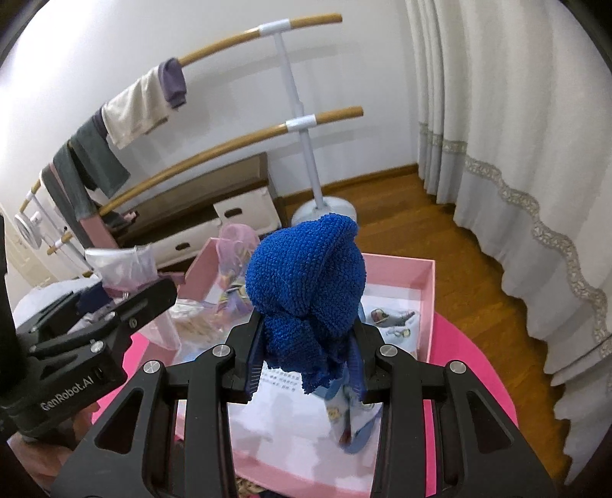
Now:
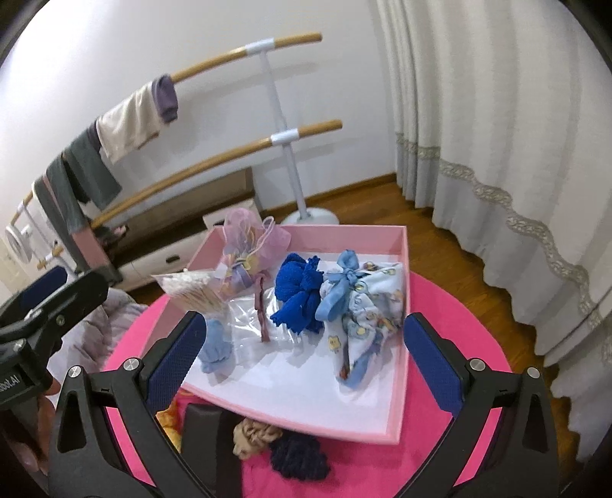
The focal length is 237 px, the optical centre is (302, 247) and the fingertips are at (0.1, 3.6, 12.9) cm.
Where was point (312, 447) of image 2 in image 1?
out of view
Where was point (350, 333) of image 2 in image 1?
[352, 403]
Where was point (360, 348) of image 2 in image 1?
[363, 419]
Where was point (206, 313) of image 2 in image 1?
[196, 343]
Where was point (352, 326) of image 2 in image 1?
[355, 397]
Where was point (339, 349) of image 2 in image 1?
[340, 419]
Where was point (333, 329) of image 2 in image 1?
[333, 401]
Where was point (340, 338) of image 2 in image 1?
[340, 408]
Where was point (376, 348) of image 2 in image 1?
[382, 415]
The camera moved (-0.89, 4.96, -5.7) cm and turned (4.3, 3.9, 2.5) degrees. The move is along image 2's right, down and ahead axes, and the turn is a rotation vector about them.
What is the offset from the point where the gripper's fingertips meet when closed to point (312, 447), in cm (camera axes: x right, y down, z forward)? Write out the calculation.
Same point in image 1: out of view, so can't triangulate
Depth ~ 13.9 cm
Right of the camera ~ 0.8 cm
Down from the camera ~ 15.9 cm
Offset = (right, down, depth) - fingertips = (0.8, 15.9, 13.9) - (0.1, 3.6, 12.9) = (0.7, 12.3, 1.0) cm
Between the fingers? no
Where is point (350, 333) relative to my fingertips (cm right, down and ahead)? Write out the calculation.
Same point in image 1: (352, 403)
Lens distortion: too large to triangulate
Depth ~ 19.8 cm
Right of the camera ~ 4.2 cm
Down from the camera ~ 7.6 cm
Offset = (right, down, depth) - fingertips = (4.2, 7.6, 19.8) - (0.1, 3.6, 12.9) = (4.1, 4.0, 6.9) cm
Between the fingers? no
